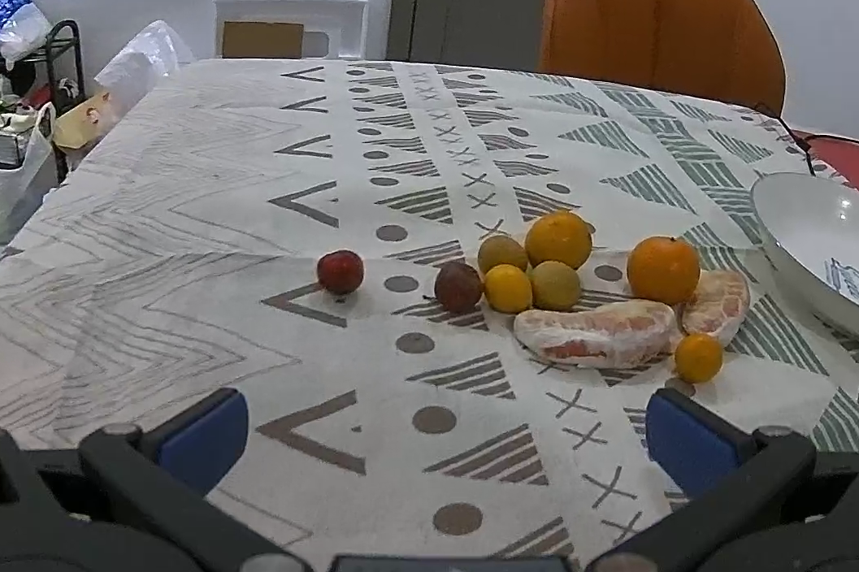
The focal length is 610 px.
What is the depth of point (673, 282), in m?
0.324
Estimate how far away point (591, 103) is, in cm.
58.3
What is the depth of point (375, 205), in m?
0.374
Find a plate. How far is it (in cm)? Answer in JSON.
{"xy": [851, 255], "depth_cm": 41.0}
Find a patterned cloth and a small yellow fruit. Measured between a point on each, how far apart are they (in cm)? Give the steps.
Patterned cloth: pixel (160, 281), depth ≈ 29.3 cm
Small yellow fruit: pixel (507, 288), depth ≈ 30.8 cm
Offset in the image plane ≈ 18.2 cm
Depth offset = 30.8 - 29.3 = 1.5 cm
Total distance = √(offset in the image plane² + depth offset²) = √(18.2² + 1.5²) = 18.3 cm
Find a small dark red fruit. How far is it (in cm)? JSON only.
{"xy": [340, 270], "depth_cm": 30.1}
